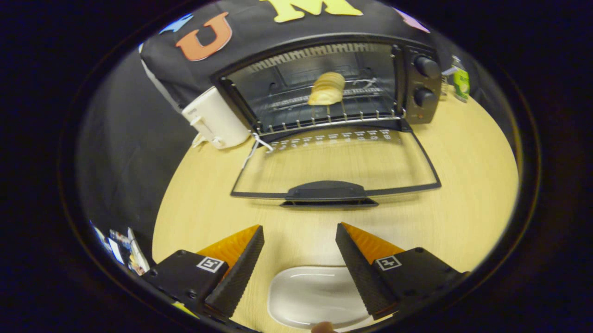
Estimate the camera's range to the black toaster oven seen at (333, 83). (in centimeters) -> approximately 18.4 centimeters
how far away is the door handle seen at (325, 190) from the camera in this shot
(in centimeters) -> approximately 15.2 centimeters
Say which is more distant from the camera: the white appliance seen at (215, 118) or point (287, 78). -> point (287, 78)
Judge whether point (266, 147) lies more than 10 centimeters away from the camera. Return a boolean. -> true
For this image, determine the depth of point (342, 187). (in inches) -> approximately 5.9 inches
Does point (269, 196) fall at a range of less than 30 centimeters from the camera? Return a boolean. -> true
